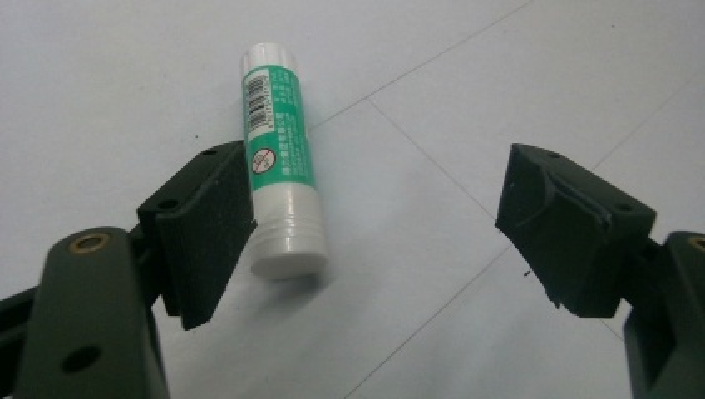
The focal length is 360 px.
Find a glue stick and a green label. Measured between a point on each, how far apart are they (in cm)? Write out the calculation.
Glue stick: pixel (286, 240), depth ≈ 11.1 cm
Green label: pixel (275, 128), depth ≈ 13.0 cm
Difference in the image plane ≈ 3.9 cm
Depth difference = 13.0 - 11.1 = 1.9 cm
Straight-line distance = √(difference in the image plane² + depth difference²) = √(3.9² + 1.9²) = 4.3 cm
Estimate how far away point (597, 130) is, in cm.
16.7
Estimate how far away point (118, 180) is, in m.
0.145
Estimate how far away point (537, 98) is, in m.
0.175
